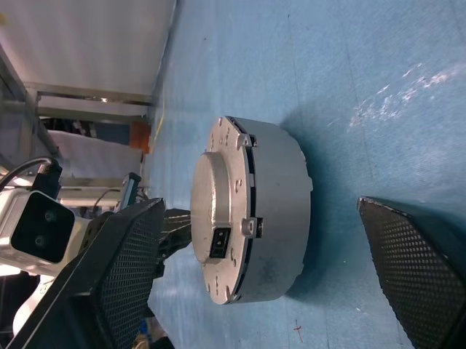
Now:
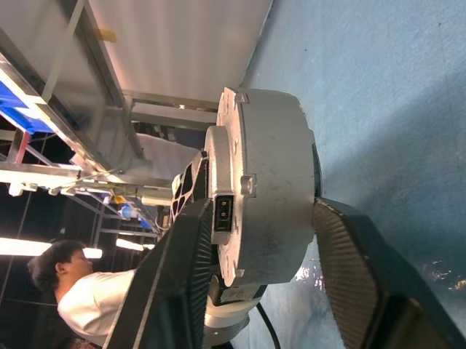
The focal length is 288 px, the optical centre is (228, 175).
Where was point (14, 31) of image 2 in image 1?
out of view
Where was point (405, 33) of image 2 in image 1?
[270, 23]
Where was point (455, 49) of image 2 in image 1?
[298, 38]
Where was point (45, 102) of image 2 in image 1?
out of view
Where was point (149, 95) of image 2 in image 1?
[58, 88]
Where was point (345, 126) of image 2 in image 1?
[235, 110]
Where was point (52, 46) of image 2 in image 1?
out of view
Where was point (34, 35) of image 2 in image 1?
out of view
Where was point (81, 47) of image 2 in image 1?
out of view
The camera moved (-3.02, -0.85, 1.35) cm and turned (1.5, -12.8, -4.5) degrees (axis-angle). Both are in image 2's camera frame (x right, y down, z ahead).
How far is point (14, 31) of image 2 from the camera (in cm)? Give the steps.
Same point in image 1: out of view, so can't triangulate
Depth by eye ≈ 41.1 cm
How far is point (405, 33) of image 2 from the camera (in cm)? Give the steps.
Same point in image 1: (270, 23)
Lens distortion: small
Without the rotation = (270, 23) rotated by (-1.5, 12.8, 4.5) degrees = (350, 30)
Disparity in x = 350 - 405 = -55 px
Pixels from centre = 350 - 228 = 122 px
Depth = (focal length × move right - pixels from centre × move ahead) / disparity = (288 × (-3.02) - 122 × 1.35) / (-55) = (-869.76 - 164.7) / (-55) = -1034.46 / (-55) = 18.8 cm
